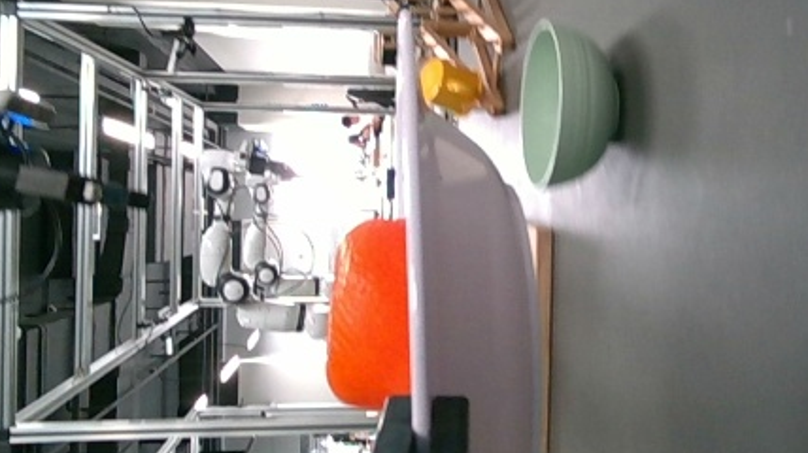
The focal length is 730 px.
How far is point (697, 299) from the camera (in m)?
0.42
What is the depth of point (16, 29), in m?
2.01
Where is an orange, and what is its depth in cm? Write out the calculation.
Pixel: (369, 310)
Opposite edges: (368, 221), (368, 406)
Size in pixels = 406 - 221 = 185 px
Real size ≈ 6.0 cm
Depth = focal length · real size / size in pixels = 730 · 6.0 / 185 = 23.7 cm
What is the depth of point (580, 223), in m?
0.66
